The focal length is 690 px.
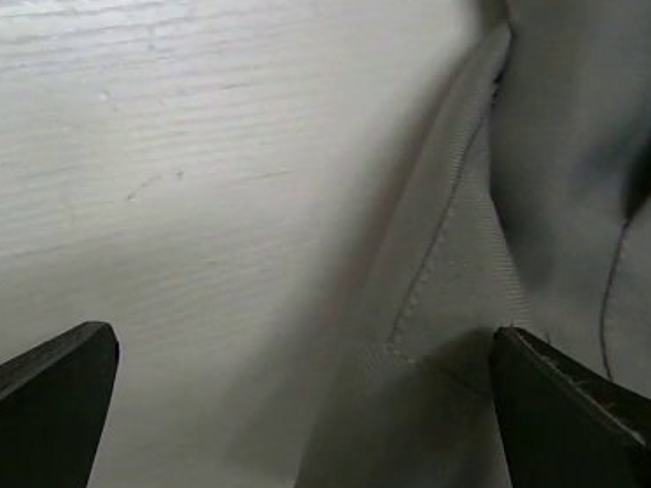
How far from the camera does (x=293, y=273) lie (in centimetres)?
19.7

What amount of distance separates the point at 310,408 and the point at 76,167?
0.316 ft

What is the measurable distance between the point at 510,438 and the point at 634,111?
0.103 metres

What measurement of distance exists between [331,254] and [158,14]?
8.0cm

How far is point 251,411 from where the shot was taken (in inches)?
7.83

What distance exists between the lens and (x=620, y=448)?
0.084 m

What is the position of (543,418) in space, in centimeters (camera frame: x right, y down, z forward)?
(3.6, 2.9, 11.3)

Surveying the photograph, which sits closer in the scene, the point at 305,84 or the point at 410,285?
the point at 410,285

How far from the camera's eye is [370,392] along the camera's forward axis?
0.508ft

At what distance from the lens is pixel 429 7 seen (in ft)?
0.658

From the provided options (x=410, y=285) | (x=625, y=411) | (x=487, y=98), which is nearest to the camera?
(x=625, y=411)

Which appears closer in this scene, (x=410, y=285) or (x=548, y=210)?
(x=410, y=285)

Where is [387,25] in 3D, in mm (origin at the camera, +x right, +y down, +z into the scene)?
(18, -62, 197)

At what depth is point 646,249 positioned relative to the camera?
19.6cm

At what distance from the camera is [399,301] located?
158mm

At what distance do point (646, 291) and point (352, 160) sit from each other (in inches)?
3.66

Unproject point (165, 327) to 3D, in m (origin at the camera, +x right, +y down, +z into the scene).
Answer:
(-0.043, 0.023, 0.186)

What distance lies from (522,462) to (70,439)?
8.4 centimetres

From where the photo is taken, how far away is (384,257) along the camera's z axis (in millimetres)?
170

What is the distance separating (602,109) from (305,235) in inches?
3.45

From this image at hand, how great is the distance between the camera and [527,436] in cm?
12.3

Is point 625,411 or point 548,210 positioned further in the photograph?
point 548,210

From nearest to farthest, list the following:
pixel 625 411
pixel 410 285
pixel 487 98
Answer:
pixel 625 411 < pixel 410 285 < pixel 487 98
